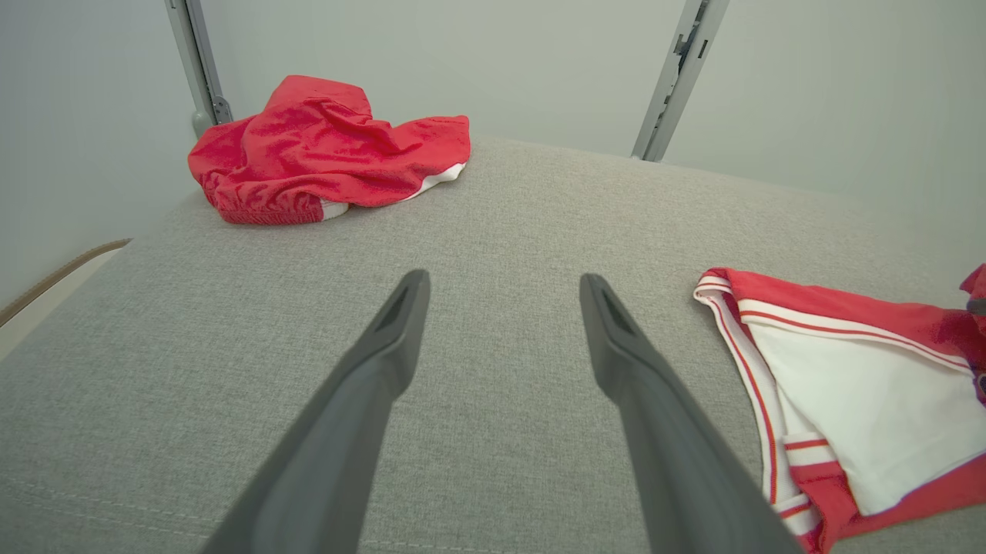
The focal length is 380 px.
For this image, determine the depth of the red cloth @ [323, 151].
Its depth is about 0.341 meters.
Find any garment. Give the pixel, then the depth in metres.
[848, 370], 0.234 meters
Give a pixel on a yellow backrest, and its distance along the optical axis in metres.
This photo doesn't show any yellow backrest.
